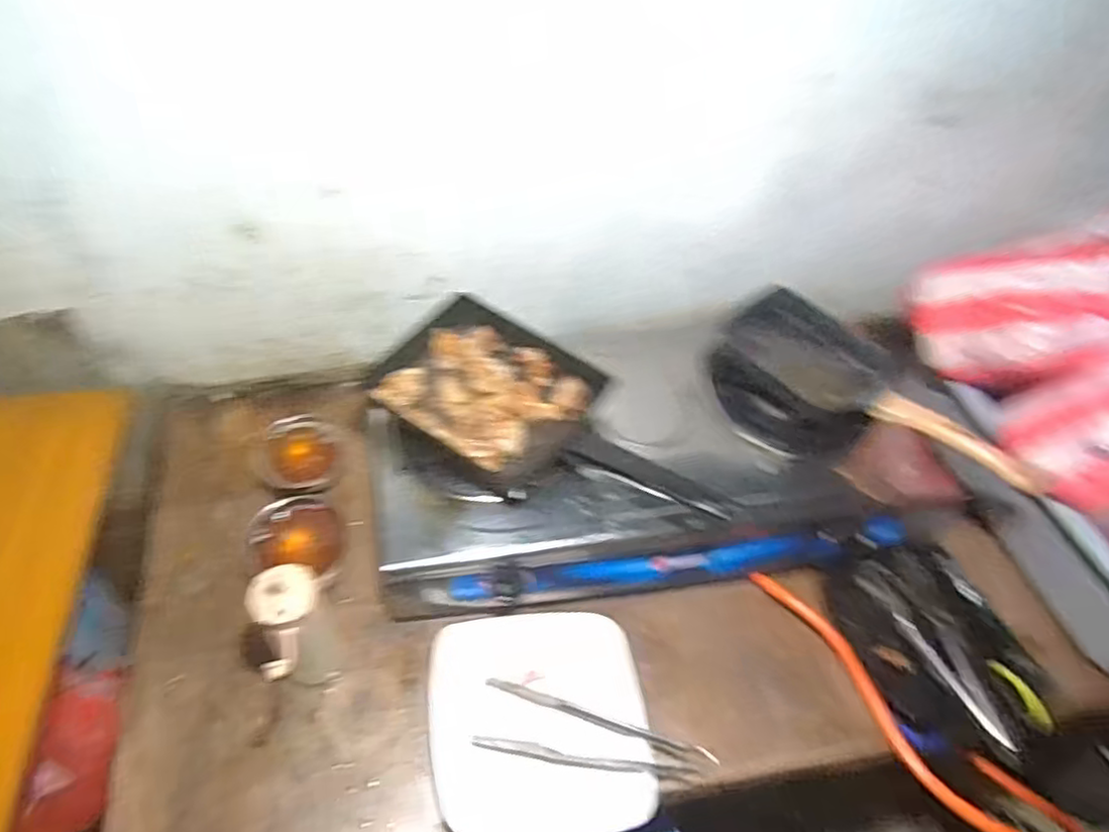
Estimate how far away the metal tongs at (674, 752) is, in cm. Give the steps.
Edge pixels: (474, 734), (688, 781)
Physical size ≈ 23.2 cm
Apparent size = √((688 − 474)² + (781 − 734)²) = 219 px
Focal length ≈ 670 px
Distance from the camera = focal length × physical size / apparent size = 670 × 23.2 / 219 = 71.0 cm
